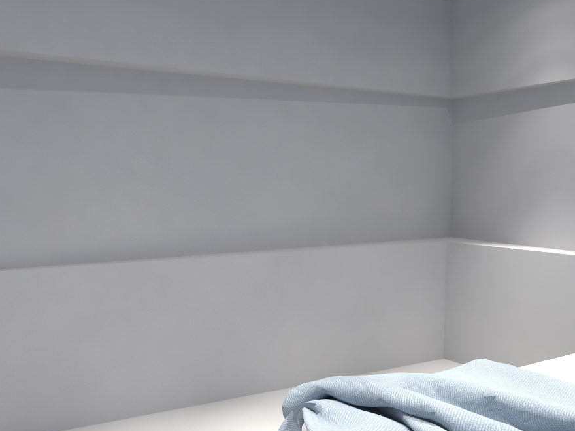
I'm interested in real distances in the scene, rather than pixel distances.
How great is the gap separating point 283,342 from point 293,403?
1.34 metres

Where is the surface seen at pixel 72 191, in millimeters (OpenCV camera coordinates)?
(-1184, -131, 3189)

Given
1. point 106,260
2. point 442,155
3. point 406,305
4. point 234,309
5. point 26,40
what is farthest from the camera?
point 442,155

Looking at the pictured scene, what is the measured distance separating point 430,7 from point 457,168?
4.06 feet

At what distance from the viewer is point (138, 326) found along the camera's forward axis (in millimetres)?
3315

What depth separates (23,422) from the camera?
10.0 ft

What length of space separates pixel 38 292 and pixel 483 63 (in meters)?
3.34

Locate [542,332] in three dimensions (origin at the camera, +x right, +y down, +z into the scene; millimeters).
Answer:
(1662, 766, 3775)

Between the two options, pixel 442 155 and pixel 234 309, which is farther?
pixel 442 155

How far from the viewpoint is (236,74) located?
3.50m

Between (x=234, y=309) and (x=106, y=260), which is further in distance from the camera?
(x=234, y=309)

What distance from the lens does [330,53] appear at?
3859mm

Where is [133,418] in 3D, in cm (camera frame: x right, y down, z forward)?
(-88, 117, 331)

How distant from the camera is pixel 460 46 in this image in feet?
14.4

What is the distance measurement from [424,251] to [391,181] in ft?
1.88

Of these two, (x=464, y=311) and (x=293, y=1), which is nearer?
(x=293, y=1)

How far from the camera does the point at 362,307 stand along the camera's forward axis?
4.04 m

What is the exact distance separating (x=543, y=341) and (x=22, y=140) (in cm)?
337

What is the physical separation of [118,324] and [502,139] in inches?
116

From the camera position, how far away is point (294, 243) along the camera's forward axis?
3.94m

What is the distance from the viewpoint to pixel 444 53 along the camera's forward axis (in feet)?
14.5

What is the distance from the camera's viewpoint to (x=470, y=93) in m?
4.33

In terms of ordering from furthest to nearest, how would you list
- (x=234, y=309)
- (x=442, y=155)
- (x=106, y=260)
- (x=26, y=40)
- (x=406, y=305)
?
1. (x=442, y=155)
2. (x=406, y=305)
3. (x=234, y=309)
4. (x=106, y=260)
5. (x=26, y=40)
